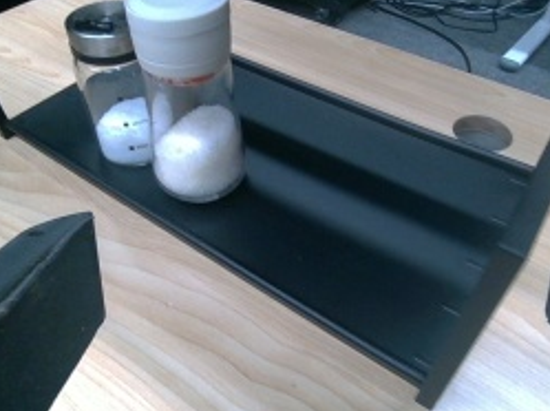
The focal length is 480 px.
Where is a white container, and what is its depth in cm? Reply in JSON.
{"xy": [180, 7], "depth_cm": 25.2}
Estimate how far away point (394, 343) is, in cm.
27.4
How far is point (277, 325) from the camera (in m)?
0.29
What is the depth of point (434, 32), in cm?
200.6
